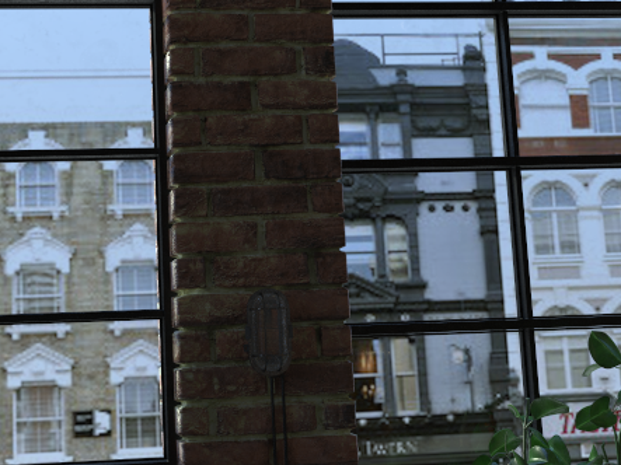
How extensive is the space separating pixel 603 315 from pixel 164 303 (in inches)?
38.3

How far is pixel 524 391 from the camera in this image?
105 inches

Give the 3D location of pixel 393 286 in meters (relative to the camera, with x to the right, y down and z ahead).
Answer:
(0.17, 0.11, 2.63)

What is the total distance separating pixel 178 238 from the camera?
2.25 meters

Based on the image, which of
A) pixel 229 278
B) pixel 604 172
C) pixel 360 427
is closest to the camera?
pixel 229 278

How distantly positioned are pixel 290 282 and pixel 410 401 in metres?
0.48

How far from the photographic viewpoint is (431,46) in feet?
8.85

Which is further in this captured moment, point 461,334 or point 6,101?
point 461,334

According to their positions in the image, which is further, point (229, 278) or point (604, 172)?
point (604, 172)

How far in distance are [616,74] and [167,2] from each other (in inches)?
41.7

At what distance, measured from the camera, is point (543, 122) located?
2.73 m

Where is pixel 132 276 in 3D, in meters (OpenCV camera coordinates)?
(-0.34, 0.08, 2.37)

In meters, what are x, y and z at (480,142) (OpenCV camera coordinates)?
(0.36, -0.20, 2.70)

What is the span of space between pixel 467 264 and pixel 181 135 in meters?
0.74

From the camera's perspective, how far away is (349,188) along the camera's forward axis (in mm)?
2628

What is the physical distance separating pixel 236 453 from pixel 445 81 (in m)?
0.95

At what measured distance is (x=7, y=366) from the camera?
2299 mm

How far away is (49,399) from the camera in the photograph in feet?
7.58

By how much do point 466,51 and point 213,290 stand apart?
849 mm

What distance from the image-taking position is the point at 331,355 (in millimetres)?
2286

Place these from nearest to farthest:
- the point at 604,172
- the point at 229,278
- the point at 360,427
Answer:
the point at 229,278
the point at 360,427
the point at 604,172

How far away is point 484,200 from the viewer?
2.69 m

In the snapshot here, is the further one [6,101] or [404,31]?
[404,31]
